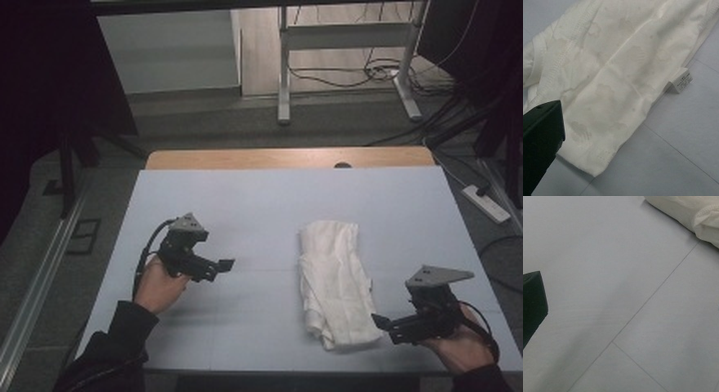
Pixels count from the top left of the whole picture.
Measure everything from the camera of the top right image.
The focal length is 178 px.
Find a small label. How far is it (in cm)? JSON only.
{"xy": [681, 81], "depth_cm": 17.2}
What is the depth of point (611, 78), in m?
0.160
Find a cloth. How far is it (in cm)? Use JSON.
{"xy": [620, 69], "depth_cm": 16.1}
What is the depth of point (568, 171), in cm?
15.0
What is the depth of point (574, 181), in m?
0.147
